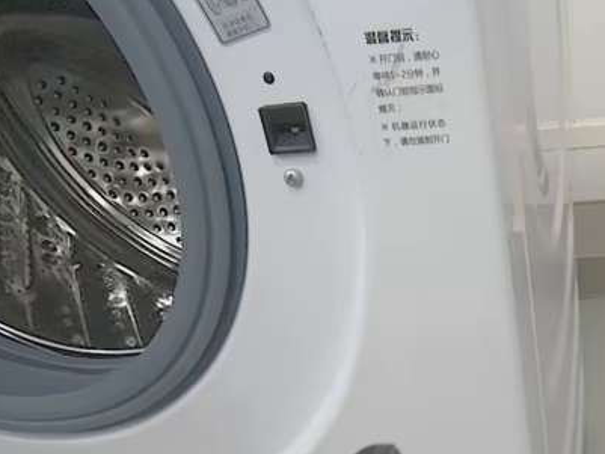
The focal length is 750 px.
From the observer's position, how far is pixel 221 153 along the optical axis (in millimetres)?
374

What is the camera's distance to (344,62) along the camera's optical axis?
12.49 inches

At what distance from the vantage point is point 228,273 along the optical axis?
398 mm

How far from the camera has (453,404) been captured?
14.27 inches

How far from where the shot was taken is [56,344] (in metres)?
0.539

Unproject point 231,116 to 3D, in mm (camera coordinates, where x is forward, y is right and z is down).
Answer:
(364, -28, -47)

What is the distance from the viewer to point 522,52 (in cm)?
38.4

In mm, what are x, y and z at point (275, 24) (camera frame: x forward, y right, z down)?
(339, -8, -82)

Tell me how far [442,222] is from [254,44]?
10.8 cm

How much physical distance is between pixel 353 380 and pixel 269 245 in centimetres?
7.8

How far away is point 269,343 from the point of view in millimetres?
408

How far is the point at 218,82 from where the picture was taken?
0.360 metres

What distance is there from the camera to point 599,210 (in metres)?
1.160

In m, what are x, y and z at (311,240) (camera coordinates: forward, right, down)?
(0.373, 0.005, 0.007)
